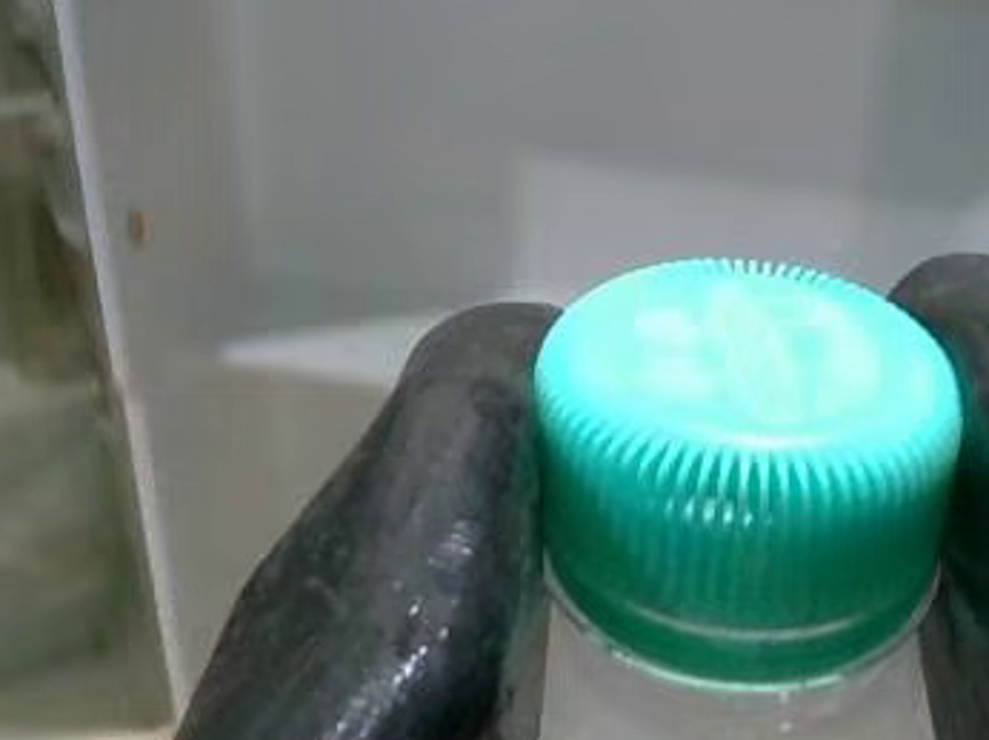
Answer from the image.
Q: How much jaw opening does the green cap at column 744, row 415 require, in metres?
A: That'd be about 0.026 metres.
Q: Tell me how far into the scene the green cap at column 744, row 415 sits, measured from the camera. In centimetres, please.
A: The green cap at column 744, row 415 sits about 7.4 centimetres away.
